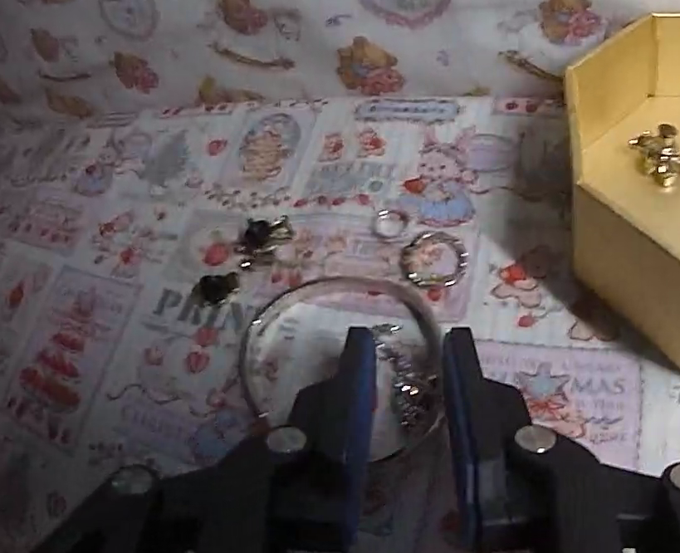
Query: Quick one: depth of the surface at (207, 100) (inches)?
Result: 9.8 in
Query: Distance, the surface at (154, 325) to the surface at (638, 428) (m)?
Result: 0.162 m
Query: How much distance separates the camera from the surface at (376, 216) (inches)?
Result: 6.9 in
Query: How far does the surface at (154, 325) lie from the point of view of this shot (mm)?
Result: 181 mm
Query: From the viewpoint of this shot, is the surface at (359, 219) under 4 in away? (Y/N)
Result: N
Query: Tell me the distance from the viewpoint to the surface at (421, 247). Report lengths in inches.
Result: 6.5 in
